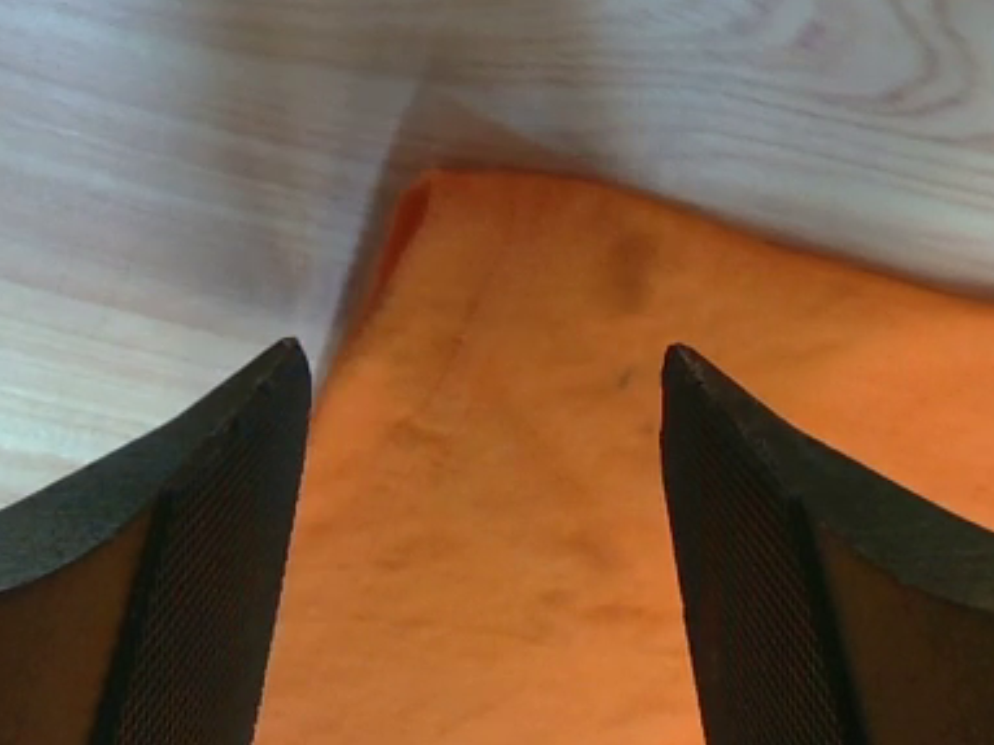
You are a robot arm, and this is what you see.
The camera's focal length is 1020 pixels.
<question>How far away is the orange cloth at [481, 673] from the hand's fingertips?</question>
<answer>Estimated at 10.3 cm.</answer>
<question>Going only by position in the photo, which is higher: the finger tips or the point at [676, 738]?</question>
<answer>In the photo, the finger tips appear higher than the point at [676, 738].</answer>
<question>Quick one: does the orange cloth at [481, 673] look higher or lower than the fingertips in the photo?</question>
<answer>The orange cloth at [481, 673] is lower in the photo.</answer>
